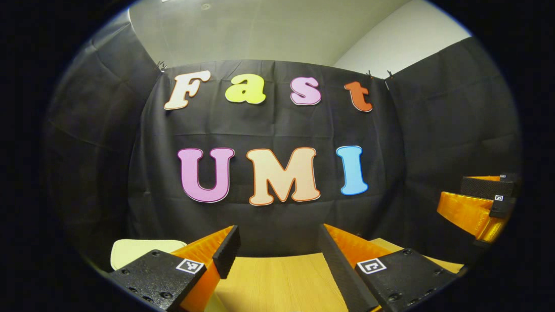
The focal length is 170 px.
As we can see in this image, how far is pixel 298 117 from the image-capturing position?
0.791 m

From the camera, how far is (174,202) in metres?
0.660

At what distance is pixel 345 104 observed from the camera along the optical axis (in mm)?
822

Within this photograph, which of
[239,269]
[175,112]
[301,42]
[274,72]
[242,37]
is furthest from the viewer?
[301,42]

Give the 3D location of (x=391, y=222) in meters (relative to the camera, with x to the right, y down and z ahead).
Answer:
(0.616, 0.417, 0.636)

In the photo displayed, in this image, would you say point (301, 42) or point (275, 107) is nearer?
point (275, 107)

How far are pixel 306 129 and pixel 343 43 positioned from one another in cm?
142.9

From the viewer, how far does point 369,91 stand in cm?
82.5

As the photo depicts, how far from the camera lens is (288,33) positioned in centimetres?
111.0

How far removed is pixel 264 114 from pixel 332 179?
19.74 inches

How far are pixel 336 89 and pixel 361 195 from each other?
2.292ft

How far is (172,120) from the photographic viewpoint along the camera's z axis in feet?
2.386

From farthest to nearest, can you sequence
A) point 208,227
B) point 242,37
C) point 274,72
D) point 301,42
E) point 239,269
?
point 301,42 > point 242,37 > point 274,72 > point 208,227 > point 239,269

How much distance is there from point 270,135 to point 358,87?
672mm

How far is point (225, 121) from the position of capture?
76.0cm

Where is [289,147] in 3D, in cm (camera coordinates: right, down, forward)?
(5.7, -4.3, 75.3)

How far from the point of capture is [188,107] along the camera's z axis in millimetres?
754

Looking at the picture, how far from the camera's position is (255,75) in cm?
83.5

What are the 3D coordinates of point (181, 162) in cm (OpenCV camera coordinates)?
(-47.9, 3.9, 69.9)

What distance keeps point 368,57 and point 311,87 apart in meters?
0.858

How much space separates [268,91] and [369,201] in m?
0.852

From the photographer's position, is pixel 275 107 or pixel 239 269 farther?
pixel 275 107

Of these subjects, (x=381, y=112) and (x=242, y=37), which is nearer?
(x=381, y=112)
